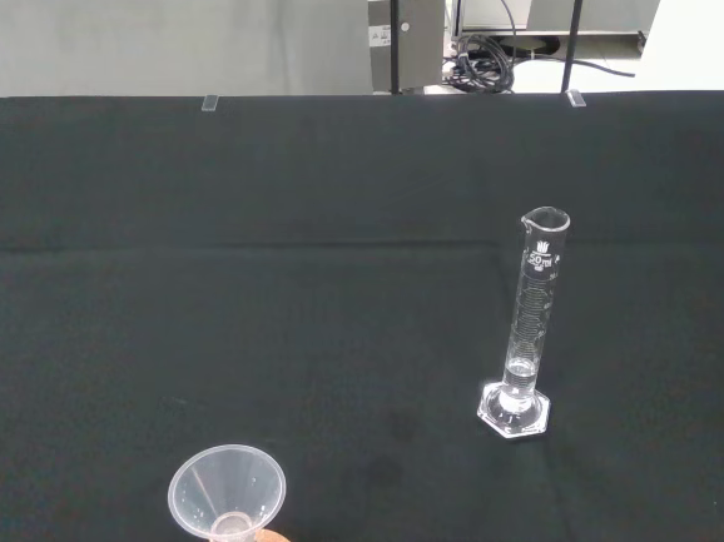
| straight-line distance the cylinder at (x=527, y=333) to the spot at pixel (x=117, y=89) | 1.78 m |
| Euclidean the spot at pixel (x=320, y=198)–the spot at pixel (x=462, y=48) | 2.00 m |
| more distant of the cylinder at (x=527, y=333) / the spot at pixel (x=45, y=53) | the spot at pixel (x=45, y=53) |
